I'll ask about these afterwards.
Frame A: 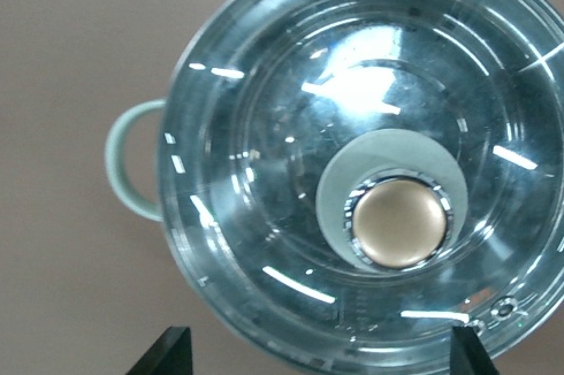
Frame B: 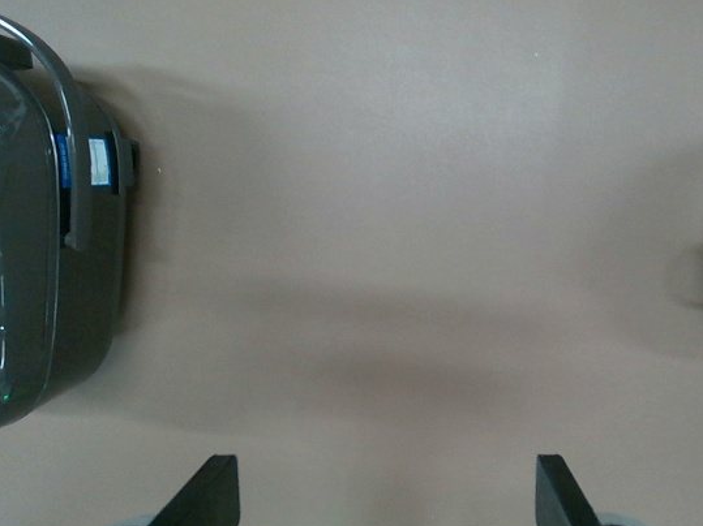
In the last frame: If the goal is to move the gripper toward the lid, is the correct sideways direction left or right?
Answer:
left
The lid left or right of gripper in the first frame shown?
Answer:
right
